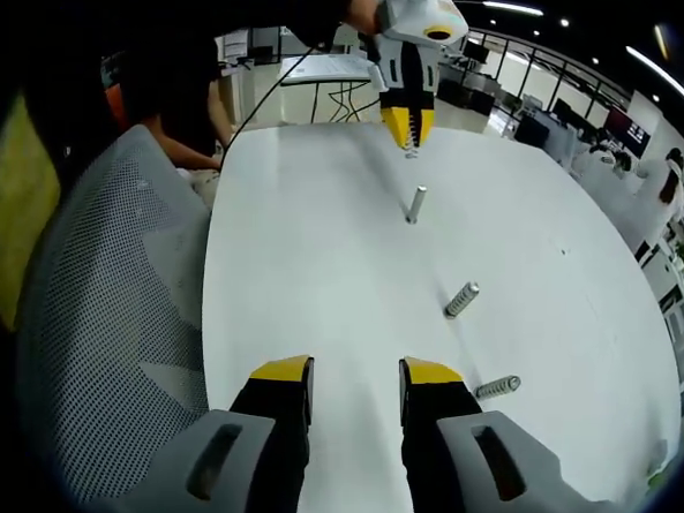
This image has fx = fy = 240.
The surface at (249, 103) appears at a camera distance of 193cm.
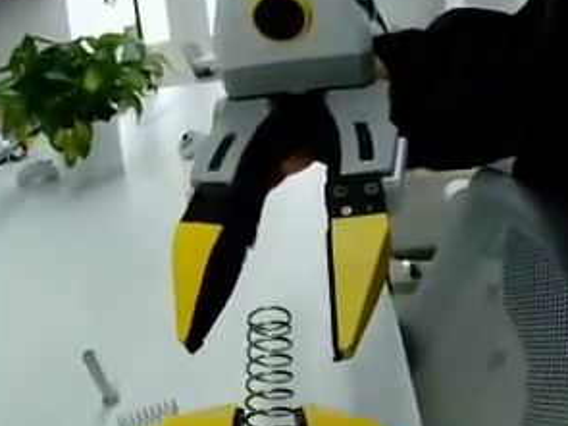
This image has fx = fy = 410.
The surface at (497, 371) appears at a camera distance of 25cm.
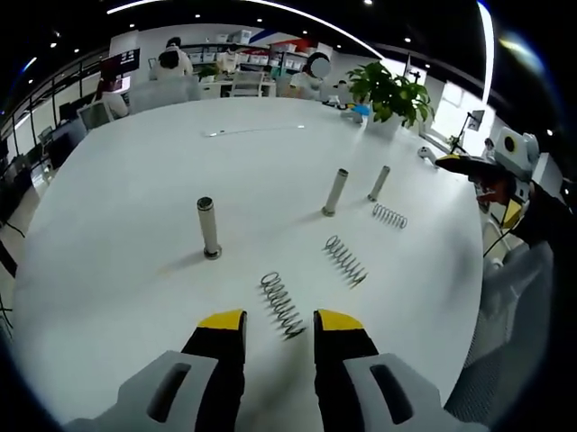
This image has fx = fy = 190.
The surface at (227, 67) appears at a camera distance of 278cm.
